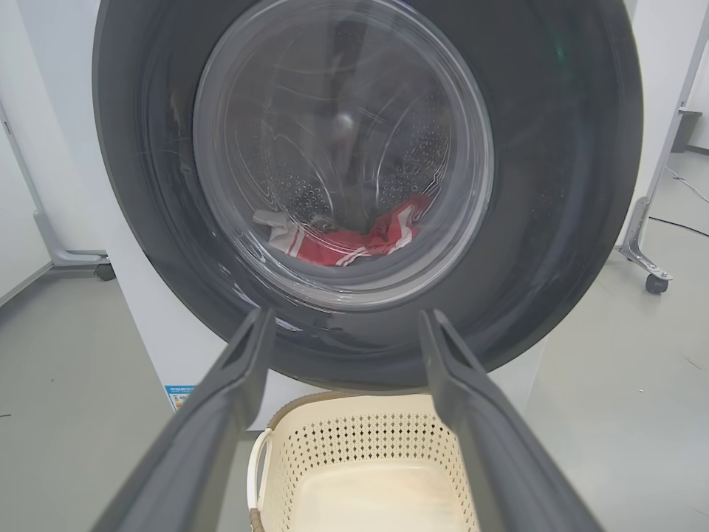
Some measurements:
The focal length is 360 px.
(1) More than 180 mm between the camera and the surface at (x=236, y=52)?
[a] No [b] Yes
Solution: b
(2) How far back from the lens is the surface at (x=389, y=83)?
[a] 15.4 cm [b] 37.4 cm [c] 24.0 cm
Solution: b
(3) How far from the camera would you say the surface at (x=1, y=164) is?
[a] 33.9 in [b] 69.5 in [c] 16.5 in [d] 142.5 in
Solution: a
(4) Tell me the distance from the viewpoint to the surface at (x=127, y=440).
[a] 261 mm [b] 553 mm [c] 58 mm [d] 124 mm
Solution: b
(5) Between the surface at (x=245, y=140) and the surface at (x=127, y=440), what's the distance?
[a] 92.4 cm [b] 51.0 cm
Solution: b
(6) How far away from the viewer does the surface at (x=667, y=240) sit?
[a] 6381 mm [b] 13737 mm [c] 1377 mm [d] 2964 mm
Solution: c
